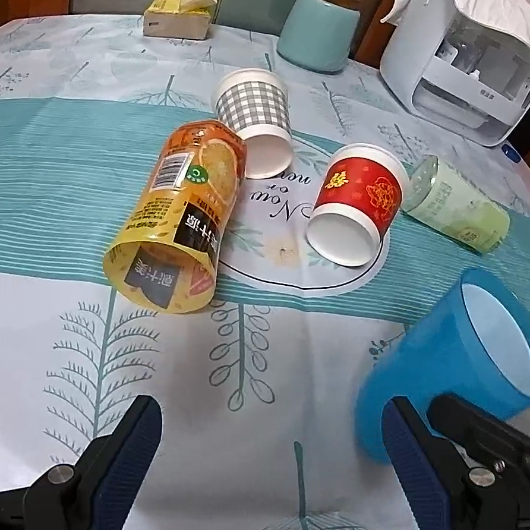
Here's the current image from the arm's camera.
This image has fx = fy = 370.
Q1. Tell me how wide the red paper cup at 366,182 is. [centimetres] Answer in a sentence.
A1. The red paper cup at 366,182 measures 5.6 cm across.

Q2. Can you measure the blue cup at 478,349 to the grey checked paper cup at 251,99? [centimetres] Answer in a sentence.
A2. The distance from the blue cup at 478,349 to the grey checked paper cup at 251,99 is 25.1 cm.

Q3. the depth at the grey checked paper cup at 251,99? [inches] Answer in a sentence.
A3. In camera coordinates, the grey checked paper cup at 251,99 has a depth of 10.4 in.

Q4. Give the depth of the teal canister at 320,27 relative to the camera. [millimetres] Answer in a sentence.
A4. The distance between the lens and the teal canister at 320,27 is 418 mm.

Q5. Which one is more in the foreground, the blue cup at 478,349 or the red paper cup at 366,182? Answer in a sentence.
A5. The blue cup at 478,349 and the red paper cup at 366,182 differ in depth, and the closer of them is the blue cup.

